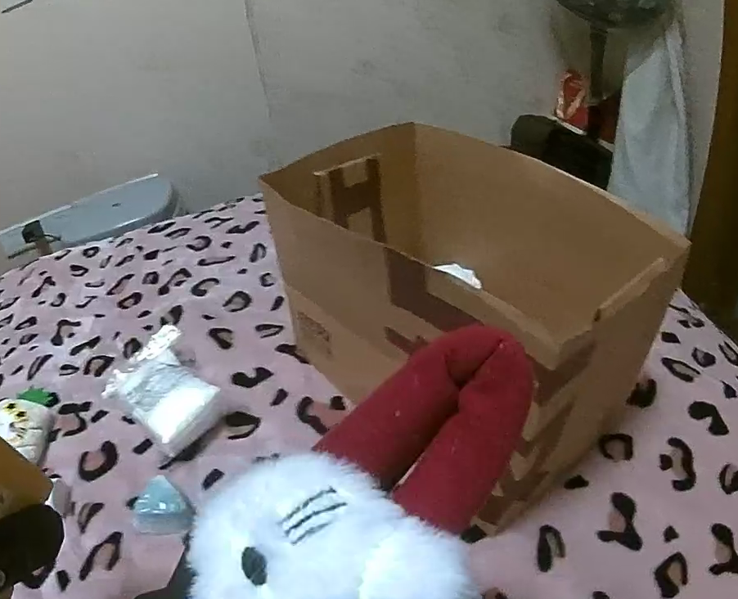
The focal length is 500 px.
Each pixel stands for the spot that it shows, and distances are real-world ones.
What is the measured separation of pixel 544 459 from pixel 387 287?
125 millimetres

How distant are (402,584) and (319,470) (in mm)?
30

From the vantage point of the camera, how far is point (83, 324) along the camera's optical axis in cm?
50.1

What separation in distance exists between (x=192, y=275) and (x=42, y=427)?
0.256 meters

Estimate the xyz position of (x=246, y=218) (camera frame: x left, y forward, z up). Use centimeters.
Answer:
(15.9, 65.7, 11.2)

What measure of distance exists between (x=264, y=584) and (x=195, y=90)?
4.269 feet

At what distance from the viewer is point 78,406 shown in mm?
377

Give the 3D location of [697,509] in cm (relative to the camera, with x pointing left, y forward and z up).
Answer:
(-23.2, 27.1, -12.5)

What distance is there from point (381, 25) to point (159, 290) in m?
1.016

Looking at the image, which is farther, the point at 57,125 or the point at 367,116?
the point at 367,116

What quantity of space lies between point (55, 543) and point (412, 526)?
11.6 cm

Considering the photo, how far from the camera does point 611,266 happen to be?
0.971ft

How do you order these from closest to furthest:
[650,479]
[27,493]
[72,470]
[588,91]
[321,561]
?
[321,561] < [27,493] < [650,479] < [72,470] < [588,91]

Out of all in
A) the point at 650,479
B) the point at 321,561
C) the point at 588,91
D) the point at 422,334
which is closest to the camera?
the point at 321,561

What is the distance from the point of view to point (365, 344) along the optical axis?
0.319 m

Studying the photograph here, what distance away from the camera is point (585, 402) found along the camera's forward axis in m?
0.251

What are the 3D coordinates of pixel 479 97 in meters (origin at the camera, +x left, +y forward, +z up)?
(-0.331, 1.379, 0.602)

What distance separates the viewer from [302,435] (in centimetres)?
34.4

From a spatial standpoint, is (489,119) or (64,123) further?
(489,119)

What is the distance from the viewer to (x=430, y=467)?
90 mm

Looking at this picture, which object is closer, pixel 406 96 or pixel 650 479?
pixel 650 479

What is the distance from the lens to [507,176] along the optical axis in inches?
13.41

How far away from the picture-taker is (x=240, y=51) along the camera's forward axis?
3.740 ft
